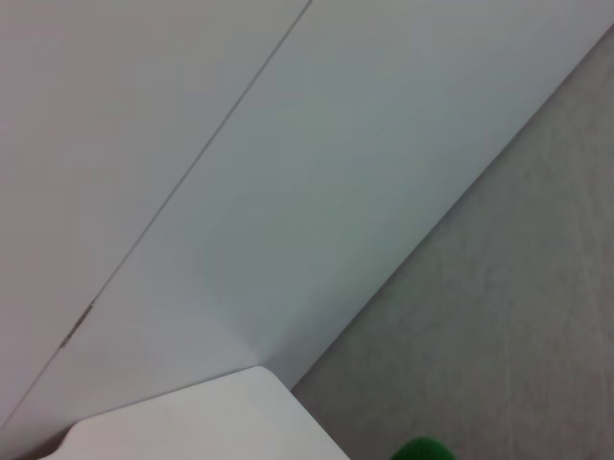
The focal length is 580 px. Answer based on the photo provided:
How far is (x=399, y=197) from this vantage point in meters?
0.798

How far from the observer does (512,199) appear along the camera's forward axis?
1037 millimetres

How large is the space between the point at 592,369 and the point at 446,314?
25.1cm

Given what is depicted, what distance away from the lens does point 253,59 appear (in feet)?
1.221

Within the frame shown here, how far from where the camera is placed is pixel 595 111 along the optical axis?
3.209 ft

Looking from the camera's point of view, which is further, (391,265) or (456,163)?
(391,265)

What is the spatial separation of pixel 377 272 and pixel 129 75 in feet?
2.485

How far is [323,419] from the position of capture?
1.203 m

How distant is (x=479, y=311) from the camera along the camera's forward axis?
1.063m

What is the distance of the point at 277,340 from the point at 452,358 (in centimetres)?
39.1

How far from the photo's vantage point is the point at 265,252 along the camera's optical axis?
0.599 metres

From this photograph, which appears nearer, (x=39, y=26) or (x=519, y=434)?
(x=39, y=26)

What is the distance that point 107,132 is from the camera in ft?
1.075

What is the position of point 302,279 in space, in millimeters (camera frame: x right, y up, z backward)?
(3, -60, -743)

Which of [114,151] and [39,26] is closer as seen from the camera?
[39,26]

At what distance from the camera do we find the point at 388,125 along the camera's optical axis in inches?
23.46

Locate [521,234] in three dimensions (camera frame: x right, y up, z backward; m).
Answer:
(0.387, -0.003, -1.030)

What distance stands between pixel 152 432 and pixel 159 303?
0.594 feet

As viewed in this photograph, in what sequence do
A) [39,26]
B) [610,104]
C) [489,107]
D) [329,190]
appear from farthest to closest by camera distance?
[610,104] > [489,107] > [329,190] > [39,26]

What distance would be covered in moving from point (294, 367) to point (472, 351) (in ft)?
1.068

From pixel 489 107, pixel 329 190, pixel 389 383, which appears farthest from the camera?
pixel 389 383

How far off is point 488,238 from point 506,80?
357mm

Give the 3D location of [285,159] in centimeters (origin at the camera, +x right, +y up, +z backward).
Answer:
(-1.3, 6.2, -49.1)
